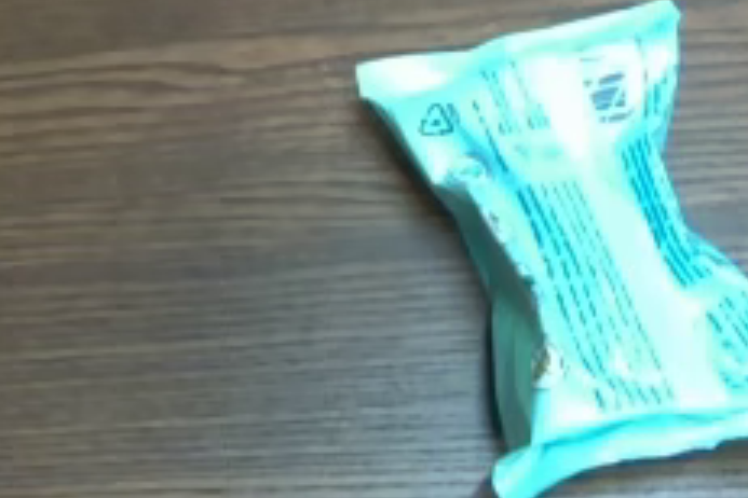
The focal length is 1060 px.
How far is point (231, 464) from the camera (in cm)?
27.6
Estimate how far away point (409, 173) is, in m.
0.301
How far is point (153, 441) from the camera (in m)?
0.282
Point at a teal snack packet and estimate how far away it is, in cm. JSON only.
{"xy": [655, 363], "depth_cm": 23.5}
